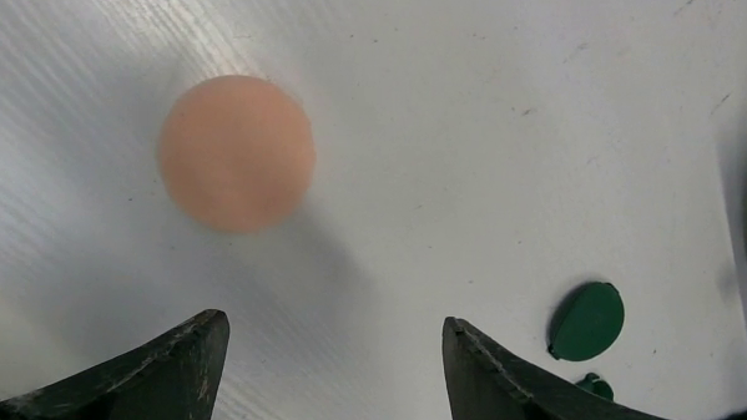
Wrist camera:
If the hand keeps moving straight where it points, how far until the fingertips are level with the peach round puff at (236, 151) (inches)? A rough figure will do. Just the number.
3

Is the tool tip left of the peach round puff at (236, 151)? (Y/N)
N

